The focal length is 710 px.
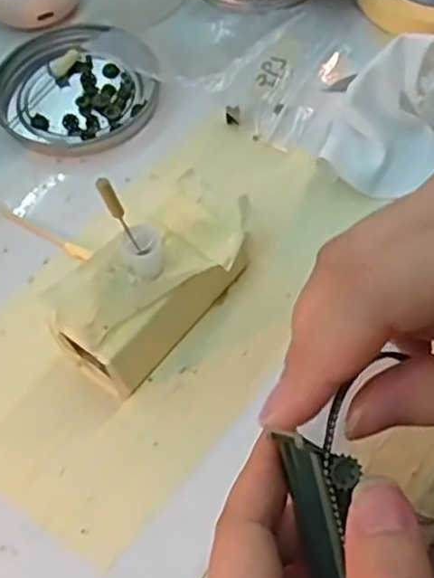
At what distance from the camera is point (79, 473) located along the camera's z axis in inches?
10.53

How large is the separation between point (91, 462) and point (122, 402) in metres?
0.025

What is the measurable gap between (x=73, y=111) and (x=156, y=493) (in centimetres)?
19.1

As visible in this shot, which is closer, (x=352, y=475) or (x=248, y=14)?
(x=352, y=475)

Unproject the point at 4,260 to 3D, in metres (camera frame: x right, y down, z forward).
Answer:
(-0.090, -0.012, 0.321)

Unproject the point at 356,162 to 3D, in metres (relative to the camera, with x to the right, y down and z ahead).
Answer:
(0.062, -0.056, 0.311)

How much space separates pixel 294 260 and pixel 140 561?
0.439ft

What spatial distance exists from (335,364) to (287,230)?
151 millimetres

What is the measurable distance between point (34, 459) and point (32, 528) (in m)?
0.025

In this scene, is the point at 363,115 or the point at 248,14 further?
the point at 248,14

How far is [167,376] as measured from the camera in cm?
28.3

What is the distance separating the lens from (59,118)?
0.357 m

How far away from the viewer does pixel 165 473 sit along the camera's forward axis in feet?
0.871

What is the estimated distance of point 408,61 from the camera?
1.038 ft

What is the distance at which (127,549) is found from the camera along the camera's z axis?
0.252m

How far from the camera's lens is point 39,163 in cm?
34.9

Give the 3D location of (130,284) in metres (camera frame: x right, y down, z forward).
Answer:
(-0.031, -0.001, 0.266)

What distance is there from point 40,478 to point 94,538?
3.1 centimetres

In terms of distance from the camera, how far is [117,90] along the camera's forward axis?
0.366 m

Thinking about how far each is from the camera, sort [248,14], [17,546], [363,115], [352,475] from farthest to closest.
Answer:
[248,14], [363,115], [17,546], [352,475]

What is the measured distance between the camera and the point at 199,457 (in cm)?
26.8

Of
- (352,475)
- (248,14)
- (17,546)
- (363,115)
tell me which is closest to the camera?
(352,475)
